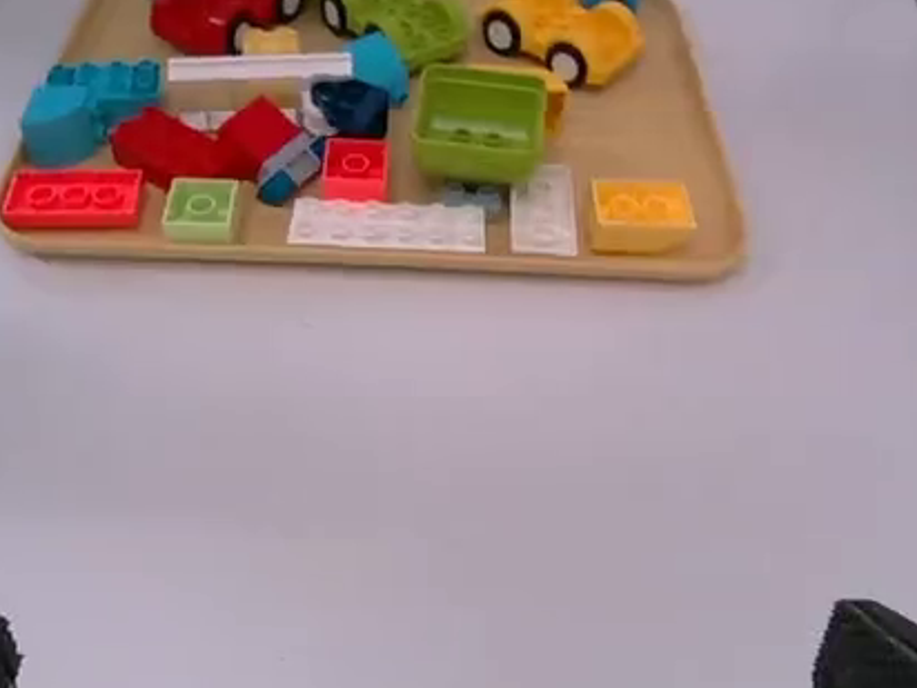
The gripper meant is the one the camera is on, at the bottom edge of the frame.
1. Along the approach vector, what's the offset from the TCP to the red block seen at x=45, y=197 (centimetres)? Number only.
35.1
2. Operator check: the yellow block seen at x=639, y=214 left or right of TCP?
right
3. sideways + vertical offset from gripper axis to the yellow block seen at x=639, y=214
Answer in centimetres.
10.8 right, then 6.3 down
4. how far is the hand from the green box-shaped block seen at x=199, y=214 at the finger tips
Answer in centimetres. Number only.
34.6
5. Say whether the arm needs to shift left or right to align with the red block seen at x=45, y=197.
left
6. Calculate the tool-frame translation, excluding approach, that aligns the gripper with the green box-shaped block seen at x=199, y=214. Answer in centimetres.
10.5 left, then 5.6 down
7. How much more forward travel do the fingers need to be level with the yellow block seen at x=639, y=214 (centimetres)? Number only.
34.6
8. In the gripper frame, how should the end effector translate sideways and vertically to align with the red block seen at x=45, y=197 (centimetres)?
18.8 left, then 5.5 down
